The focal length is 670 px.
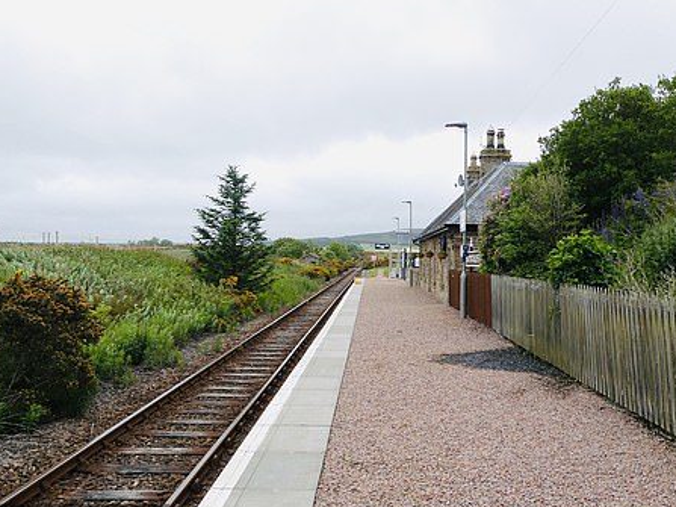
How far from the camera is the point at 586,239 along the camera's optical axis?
11511 millimetres

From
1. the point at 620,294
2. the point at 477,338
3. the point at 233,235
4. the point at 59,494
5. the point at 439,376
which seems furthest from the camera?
the point at 233,235

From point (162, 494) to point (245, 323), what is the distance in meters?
17.6

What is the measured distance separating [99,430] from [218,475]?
101 inches

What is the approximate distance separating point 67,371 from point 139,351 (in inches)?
186

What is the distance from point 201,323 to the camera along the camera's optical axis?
732 inches

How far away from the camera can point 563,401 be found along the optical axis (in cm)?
926

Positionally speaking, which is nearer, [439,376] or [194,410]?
[194,410]

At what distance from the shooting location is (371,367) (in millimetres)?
12603

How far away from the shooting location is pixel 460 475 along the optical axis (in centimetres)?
612

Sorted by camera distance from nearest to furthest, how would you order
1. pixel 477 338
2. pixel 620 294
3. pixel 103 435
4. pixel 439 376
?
pixel 103 435 < pixel 620 294 < pixel 439 376 < pixel 477 338

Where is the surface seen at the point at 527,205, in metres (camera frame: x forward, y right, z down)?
(17.71, 5.08, -1.30)

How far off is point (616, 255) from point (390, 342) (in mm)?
5544

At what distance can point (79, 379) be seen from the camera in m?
9.05

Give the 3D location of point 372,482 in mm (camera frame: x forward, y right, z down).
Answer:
(6032, 317, 2068)

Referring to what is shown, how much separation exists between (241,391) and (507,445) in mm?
5123

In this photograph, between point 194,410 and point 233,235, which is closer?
point 194,410

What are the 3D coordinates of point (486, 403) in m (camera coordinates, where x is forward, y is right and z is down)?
(9.21, 2.07, 2.09)

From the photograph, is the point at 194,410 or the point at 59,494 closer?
the point at 59,494

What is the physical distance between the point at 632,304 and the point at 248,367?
7678 mm

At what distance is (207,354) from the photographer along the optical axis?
1535 centimetres

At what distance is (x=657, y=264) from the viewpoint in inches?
497

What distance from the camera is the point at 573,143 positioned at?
19.5 m
